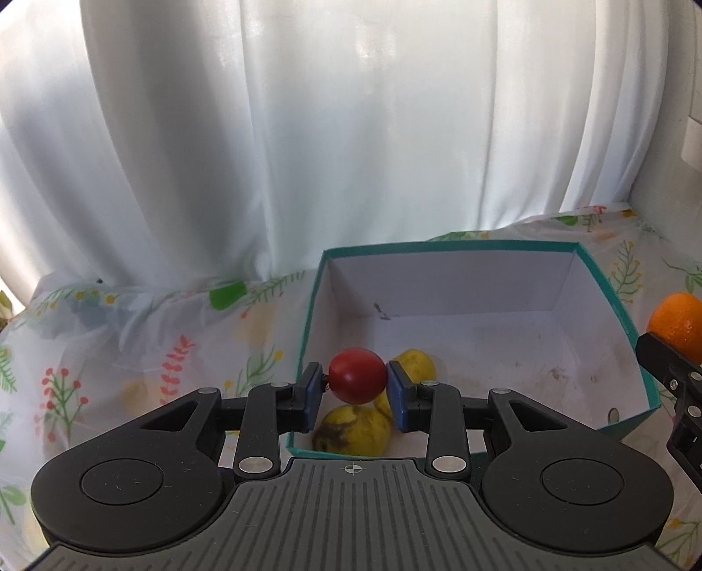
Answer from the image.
[request] Find the distance between the surface at (238, 39) and the surface at (309, 247). Answer in mm. A rough figure will do. Number only.
[reply] 289
[request] The surface at (238, 39) nearer to the lens than the surface at (397, 169)? Write 1 for yes and 0 for no.
[reply] 1
[request] Between the surface at (268, 40) and the surface at (214, 254), which is at greater depth?
[reply] surface at (214, 254)
[request] The surface at (309, 247) and the surface at (224, 106): which one is nearer to the camera?
[reply] surface at (224, 106)
[request] Report the depth value at the surface at (396, 313). Answer in mm. A rough figure will do. Number only.
[reply] 396
